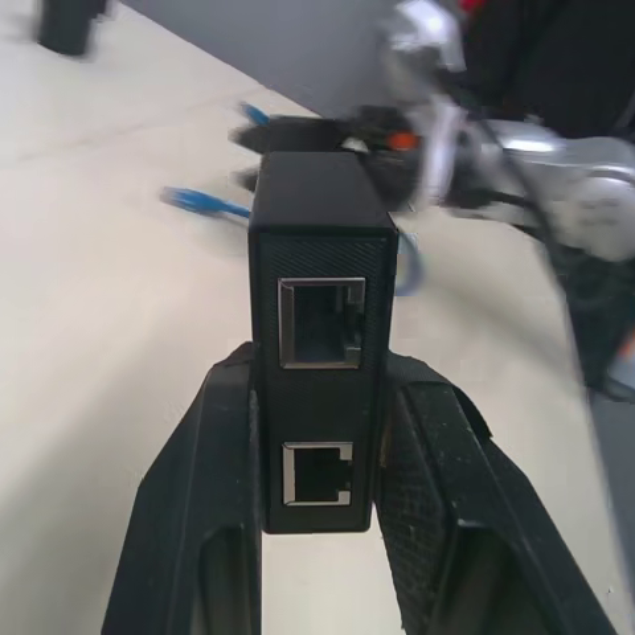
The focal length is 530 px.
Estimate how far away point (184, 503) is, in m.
0.06
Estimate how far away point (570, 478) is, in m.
0.32
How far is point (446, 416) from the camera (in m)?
0.07
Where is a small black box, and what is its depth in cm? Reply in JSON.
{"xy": [324, 234], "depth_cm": 7.2}
